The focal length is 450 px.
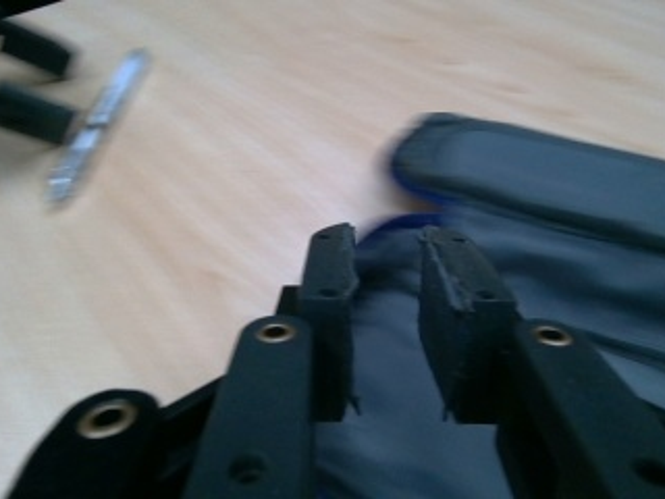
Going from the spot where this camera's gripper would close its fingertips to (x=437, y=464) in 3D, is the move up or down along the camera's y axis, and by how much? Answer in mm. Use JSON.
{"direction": "down", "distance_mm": 60}

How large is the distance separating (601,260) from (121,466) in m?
0.185

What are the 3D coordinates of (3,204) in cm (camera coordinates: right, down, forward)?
(-16.4, -2.2, 23.0)

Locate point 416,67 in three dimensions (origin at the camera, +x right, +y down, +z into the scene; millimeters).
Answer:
(57, -123, 303)

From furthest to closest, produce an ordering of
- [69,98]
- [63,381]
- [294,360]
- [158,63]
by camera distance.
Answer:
[158,63] → [69,98] → [63,381] → [294,360]

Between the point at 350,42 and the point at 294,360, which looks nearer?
the point at 294,360

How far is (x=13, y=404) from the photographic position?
0.543 feet

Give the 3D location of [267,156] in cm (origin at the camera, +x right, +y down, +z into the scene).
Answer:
(-3.5, -5.0, 24.8)

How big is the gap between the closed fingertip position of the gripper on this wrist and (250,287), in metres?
0.096

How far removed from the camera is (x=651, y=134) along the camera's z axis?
0.833 feet

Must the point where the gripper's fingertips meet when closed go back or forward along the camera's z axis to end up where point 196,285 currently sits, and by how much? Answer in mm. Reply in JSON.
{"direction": "forward", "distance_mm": 84}

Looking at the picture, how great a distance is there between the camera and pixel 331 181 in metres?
0.234

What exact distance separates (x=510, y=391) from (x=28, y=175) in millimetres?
262

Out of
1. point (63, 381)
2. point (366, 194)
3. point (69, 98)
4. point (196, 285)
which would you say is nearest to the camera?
point (63, 381)

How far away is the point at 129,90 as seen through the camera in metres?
0.289

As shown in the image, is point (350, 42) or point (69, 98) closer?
point (69, 98)

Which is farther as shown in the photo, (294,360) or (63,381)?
(63,381)

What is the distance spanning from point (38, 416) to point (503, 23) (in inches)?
14.81

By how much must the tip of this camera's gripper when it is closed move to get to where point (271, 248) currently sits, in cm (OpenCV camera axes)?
(-4.1, -0.7, 9.6)

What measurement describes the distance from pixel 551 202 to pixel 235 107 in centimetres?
18.8

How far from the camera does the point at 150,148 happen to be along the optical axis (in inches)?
10.01

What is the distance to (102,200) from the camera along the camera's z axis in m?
0.230

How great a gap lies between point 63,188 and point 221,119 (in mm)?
92

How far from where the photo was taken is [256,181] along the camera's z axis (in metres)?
0.236

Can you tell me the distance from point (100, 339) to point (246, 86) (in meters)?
0.182

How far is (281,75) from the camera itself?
0.297m

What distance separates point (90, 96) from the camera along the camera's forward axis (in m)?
0.288
